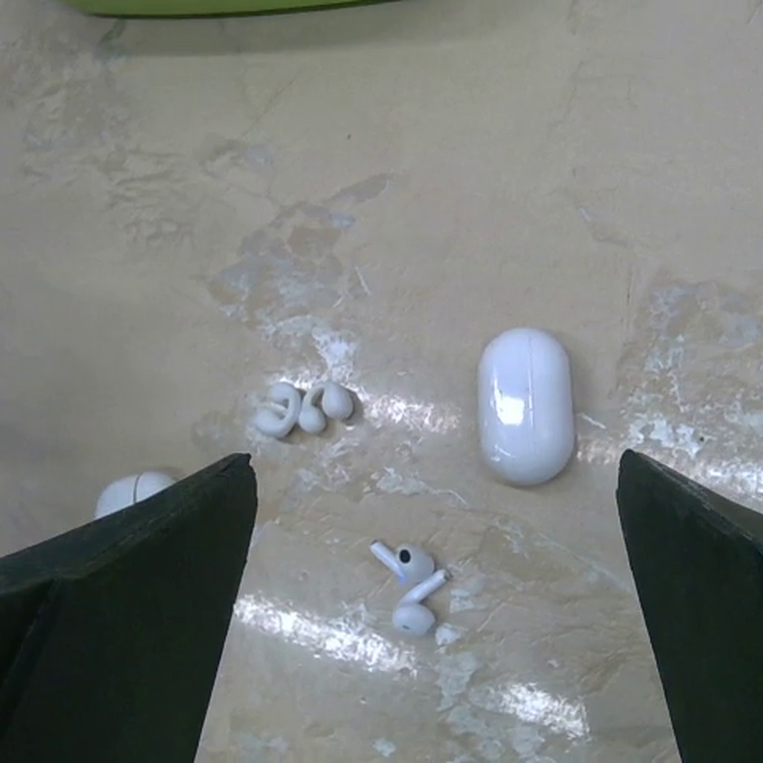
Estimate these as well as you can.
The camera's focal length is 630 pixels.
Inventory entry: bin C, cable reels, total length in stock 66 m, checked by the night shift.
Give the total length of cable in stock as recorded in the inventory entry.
66 m

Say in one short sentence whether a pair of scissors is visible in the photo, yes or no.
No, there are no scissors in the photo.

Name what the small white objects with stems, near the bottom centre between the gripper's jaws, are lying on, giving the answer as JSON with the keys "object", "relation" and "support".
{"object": "white stemmed objects", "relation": "on", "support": "worn beige surface"}

left or right to line up w/ the white pill-shaped case seen at <525, 406>?
right

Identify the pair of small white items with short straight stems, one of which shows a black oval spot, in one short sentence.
They are a pair of wireless earbuds.

In the direction the gripper is pointing, how far off is the white pill-shaped case seen at <525, 406>? I need it in mm. Leave out the unit.
78

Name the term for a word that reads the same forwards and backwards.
A palindrome

